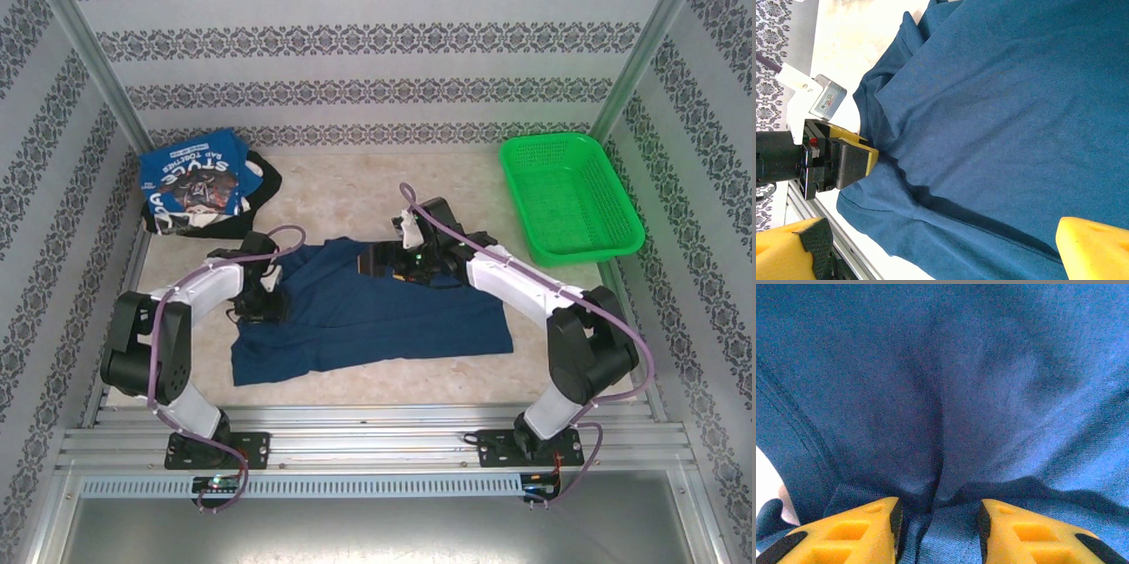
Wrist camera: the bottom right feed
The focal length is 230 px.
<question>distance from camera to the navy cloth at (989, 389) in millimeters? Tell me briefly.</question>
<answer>79 millimeters, roughly.</answer>
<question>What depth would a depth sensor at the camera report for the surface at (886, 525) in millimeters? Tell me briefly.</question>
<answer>75 millimeters.</answer>
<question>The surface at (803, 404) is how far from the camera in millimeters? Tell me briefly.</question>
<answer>The surface at (803, 404) sits about 87 millimeters away.</answer>
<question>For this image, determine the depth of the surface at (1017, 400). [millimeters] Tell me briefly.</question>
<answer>Maybe 81 millimeters.</answer>
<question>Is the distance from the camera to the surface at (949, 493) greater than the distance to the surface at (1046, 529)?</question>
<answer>Yes</answer>
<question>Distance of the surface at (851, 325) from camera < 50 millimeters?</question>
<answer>No</answer>
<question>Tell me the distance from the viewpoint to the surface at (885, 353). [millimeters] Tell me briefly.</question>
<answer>The surface at (885, 353) sits about 82 millimeters away.</answer>
